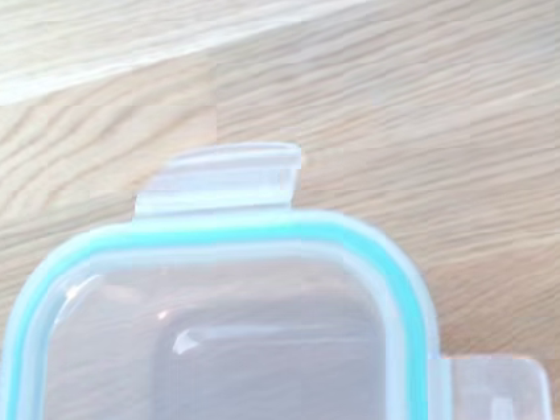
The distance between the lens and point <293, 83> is 29 centimeters.
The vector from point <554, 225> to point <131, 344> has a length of 15 centimeters.
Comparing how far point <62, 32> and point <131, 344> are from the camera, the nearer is point <131, 344>.
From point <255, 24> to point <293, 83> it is 3 centimeters.
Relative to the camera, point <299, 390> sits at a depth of 26 centimeters.
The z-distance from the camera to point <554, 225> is 25 centimeters.
